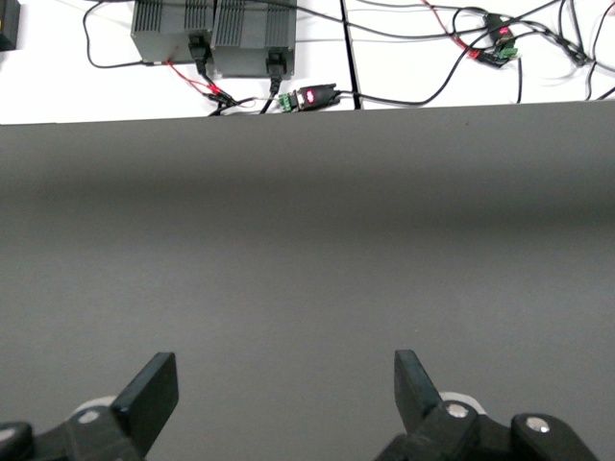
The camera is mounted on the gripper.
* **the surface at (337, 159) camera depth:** 51.0 cm
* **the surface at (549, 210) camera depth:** 48.5 cm
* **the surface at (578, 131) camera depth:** 52.9 cm
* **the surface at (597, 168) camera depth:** 50.8 cm
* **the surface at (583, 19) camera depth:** 61.4 cm
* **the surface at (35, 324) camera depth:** 42.9 cm
